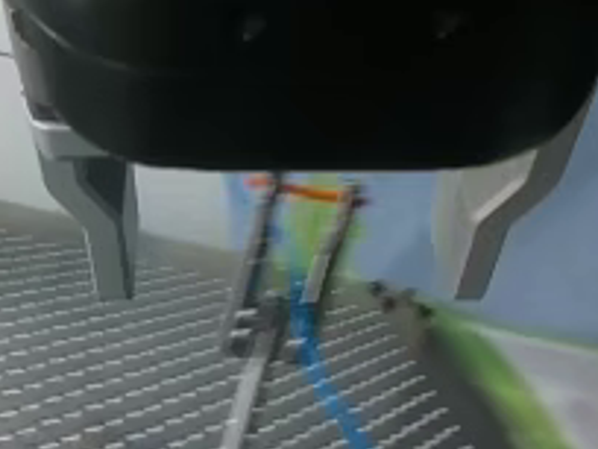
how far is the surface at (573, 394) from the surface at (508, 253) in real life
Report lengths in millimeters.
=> 339 millimeters
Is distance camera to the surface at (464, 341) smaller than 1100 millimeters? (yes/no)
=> yes
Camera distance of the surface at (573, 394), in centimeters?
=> 64.0 centimeters
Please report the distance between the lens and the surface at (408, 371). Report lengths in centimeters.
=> 58.8 centimeters
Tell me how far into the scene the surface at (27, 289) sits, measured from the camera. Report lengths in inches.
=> 20.7 inches
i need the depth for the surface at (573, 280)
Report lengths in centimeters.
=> 95.2 centimeters
